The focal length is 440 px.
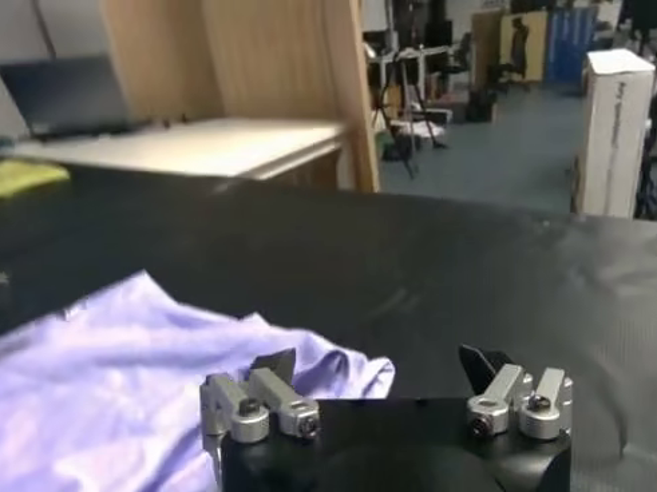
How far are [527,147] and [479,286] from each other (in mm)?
3733

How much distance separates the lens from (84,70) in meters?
1.535

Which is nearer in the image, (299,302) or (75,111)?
(299,302)

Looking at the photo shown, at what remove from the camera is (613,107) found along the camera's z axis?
0.948 m

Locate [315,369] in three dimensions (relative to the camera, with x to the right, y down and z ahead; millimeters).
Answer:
(-8, 76, 271)

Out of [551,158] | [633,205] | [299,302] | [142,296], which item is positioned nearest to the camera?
[142,296]

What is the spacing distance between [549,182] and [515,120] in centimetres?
204.4

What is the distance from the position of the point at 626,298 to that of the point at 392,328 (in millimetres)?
200

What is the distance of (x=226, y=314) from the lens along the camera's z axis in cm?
42.1

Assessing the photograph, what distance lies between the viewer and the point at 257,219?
2.081 ft

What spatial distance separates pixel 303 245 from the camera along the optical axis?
0.538 m

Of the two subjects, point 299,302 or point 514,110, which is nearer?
point 299,302

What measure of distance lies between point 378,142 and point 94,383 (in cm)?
412.6

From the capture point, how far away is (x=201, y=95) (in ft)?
7.252

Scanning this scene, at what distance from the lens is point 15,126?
9.958ft

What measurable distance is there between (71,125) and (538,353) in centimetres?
174.4

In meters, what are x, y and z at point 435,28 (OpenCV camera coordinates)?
(1.418, -2.869, 5.751)

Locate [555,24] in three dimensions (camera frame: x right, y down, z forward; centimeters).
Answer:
(309.3, -300.9, 578.7)

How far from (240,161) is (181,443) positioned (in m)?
0.842

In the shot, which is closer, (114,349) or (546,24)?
(114,349)

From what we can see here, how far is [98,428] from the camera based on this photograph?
272mm

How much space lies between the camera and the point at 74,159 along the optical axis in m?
1.257

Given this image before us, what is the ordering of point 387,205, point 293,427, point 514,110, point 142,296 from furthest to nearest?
point 514,110
point 387,205
point 142,296
point 293,427
